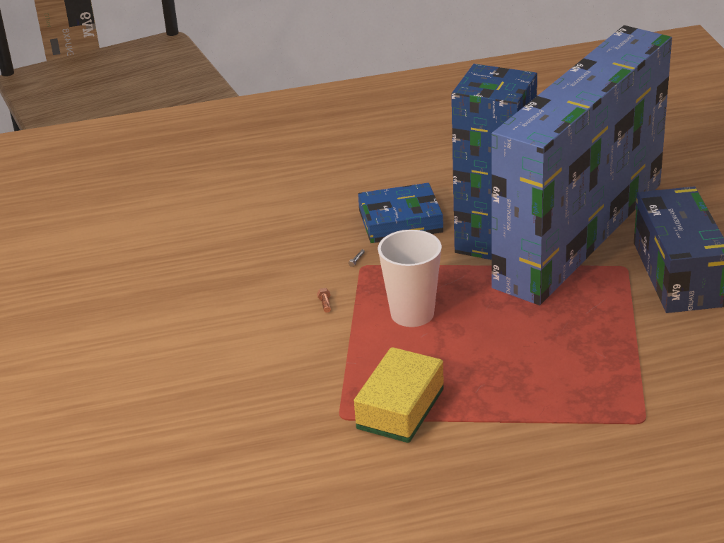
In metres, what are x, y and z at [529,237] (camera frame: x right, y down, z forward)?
(0.173, -0.035, 1.460)

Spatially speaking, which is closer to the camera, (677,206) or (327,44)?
(677,206)

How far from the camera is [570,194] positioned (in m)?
1.475

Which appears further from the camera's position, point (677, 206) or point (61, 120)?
point (61, 120)

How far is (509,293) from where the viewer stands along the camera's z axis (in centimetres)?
151.9

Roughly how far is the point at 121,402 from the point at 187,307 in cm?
16.3

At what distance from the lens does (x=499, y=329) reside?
4.831 feet

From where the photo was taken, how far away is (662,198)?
1.535 metres

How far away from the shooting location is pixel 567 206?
58.22 inches

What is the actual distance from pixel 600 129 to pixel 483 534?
0.476 meters

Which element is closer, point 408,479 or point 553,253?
point 408,479

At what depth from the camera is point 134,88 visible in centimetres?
300.5

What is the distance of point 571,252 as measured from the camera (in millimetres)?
1525

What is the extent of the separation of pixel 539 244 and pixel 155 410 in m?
0.425

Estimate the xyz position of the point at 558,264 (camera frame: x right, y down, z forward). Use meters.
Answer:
(0.209, -0.008, 1.506)

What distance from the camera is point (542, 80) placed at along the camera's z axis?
6.271 ft

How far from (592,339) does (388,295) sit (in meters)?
0.214
